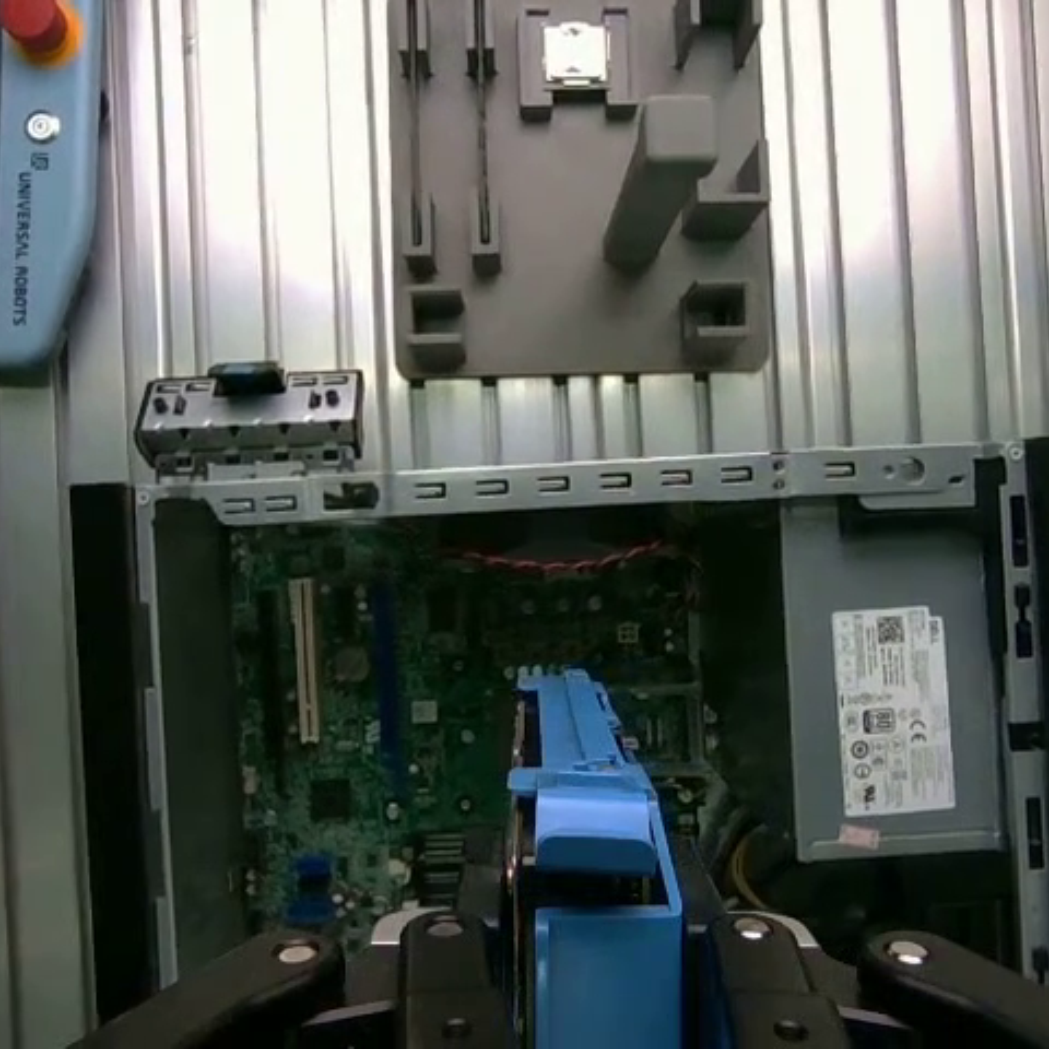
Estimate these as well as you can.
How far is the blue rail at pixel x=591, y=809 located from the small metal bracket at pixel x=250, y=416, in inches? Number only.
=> 10.4
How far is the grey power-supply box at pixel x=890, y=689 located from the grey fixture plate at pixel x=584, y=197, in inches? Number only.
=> 12.1
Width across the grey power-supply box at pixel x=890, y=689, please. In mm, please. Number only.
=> 78
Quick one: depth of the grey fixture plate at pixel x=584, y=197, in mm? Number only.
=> 476
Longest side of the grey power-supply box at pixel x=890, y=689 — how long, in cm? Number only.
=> 12.1
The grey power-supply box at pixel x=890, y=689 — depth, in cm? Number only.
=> 32.5
